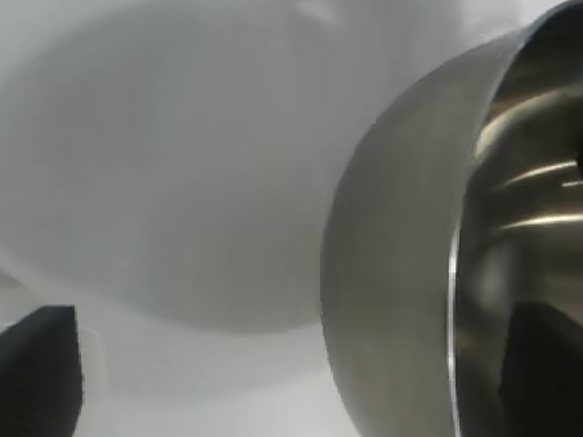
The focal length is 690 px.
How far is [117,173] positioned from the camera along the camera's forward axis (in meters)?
0.308

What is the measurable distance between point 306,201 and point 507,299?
11.2 cm

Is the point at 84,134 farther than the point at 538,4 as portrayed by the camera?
No

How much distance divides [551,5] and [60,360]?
1.444 ft

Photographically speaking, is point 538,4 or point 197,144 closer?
point 197,144

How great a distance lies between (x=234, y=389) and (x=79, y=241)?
11.1cm

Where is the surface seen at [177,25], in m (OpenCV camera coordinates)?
(-0.053, -0.089, 0.316)

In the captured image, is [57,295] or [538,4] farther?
[538,4]

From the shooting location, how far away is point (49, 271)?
11.67 inches

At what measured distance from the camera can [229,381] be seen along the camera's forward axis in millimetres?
348

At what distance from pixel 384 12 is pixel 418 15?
0.081 ft

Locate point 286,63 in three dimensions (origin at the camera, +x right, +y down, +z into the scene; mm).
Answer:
(-3, -79, 348)

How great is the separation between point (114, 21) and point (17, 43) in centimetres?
4.2

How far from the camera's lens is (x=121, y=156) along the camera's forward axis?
1.011 ft

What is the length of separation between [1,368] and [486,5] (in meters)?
0.384

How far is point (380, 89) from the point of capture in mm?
378

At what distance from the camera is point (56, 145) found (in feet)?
0.959

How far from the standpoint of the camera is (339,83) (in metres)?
0.364

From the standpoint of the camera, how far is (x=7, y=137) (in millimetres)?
281

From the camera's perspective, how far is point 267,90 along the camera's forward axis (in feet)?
1.127

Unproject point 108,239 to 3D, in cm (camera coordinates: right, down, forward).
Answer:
(-8.2, 0.9, 30.9)
